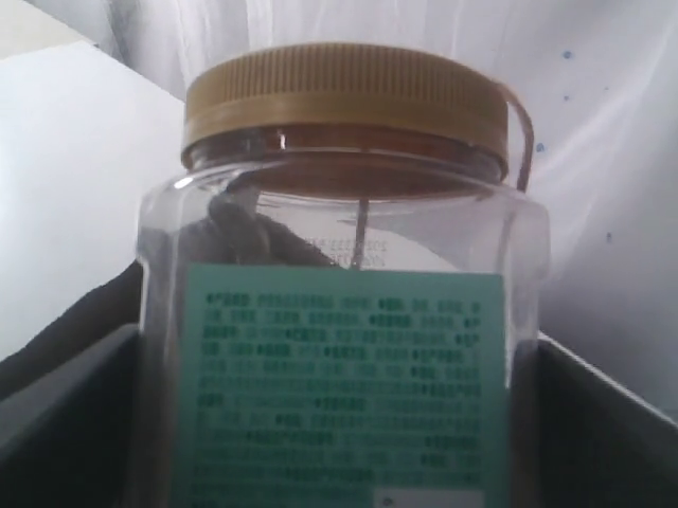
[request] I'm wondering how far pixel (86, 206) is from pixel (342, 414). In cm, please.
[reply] 69.7 centimetres
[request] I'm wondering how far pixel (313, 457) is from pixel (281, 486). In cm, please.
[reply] 0.5 centimetres
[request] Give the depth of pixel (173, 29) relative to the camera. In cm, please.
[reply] 104.2 centimetres
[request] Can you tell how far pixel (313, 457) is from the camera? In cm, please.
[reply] 6.6 centimetres
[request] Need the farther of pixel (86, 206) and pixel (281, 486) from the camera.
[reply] pixel (86, 206)
